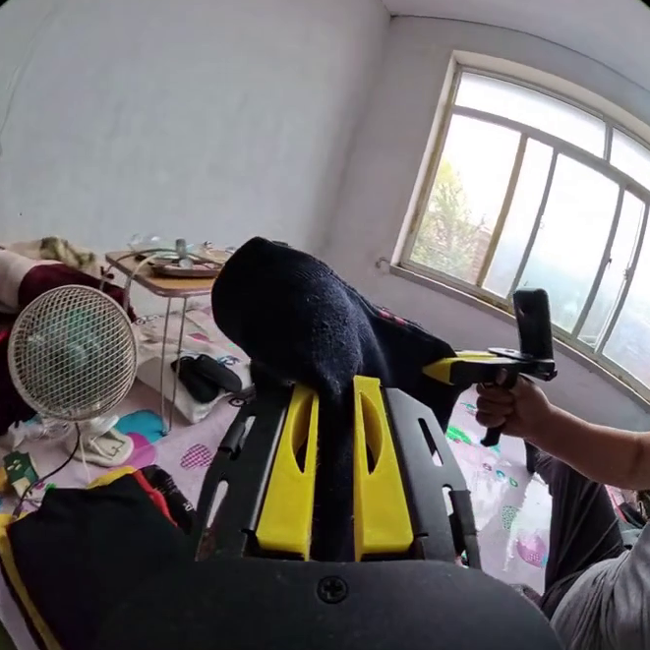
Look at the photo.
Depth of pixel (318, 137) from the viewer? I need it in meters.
1.552
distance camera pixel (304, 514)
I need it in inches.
2.4
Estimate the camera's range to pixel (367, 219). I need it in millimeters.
1919
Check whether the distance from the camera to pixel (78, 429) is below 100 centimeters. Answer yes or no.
Yes.
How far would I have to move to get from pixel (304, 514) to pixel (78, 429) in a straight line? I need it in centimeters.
69.5
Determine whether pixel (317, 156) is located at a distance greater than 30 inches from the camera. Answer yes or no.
Yes.
